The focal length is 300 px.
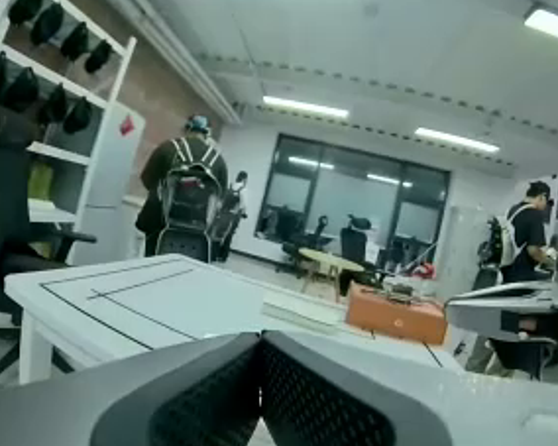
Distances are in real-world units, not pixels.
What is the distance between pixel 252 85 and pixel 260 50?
0.964 metres

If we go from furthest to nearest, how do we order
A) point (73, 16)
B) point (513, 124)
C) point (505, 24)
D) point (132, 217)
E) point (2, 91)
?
point (513, 124) → point (132, 217) → point (505, 24) → point (73, 16) → point (2, 91)

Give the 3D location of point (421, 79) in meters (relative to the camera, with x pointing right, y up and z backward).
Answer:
(1.696, 1.631, -3.042)

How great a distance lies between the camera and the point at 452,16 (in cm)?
190.6

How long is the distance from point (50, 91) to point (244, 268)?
3607mm

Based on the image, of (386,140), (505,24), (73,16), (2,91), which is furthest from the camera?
(386,140)

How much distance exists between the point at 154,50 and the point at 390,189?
4.138 m

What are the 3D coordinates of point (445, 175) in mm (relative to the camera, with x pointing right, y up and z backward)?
(2870, 752, -4730)

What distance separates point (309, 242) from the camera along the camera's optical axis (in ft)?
16.429

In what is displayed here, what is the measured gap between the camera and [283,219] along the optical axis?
5.042 m

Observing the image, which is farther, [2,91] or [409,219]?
[409,219]

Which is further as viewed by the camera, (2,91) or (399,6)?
(399,6)

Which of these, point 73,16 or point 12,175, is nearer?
point 12,175

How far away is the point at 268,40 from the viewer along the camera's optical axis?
2979 millimetres

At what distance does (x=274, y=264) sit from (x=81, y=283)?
4685mm

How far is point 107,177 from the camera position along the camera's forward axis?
211.8 cm

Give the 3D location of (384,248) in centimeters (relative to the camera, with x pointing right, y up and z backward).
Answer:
(177.3, -45.3, -492.4)

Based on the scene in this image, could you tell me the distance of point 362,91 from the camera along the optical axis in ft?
11.423

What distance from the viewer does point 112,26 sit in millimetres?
2230

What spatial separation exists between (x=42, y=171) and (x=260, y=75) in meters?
2.933

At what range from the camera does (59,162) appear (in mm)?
1848

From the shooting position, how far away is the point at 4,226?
3.098ft

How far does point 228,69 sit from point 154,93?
1.111 meters
